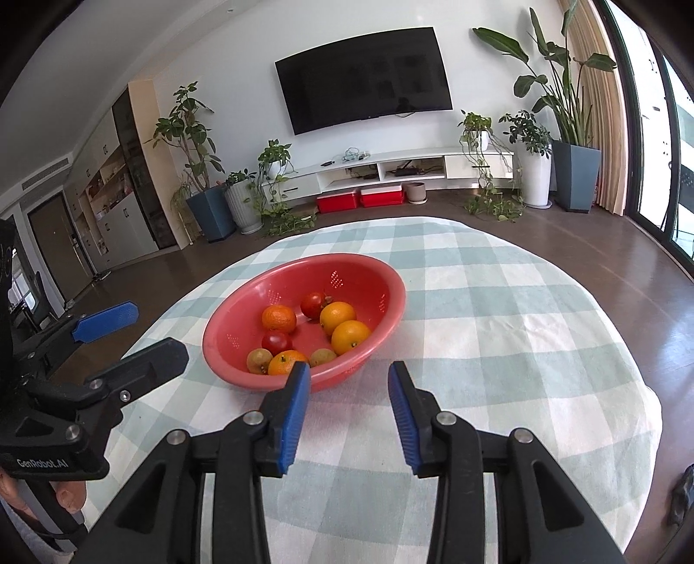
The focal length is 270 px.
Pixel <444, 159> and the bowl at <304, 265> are 1.75 metres apart.
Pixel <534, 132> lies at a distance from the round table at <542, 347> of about 1.97 metres.
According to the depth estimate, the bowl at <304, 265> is 0.32 metres from the camera.
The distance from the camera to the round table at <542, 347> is 0.20 metres.
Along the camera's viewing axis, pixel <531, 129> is 1.24 metres out.
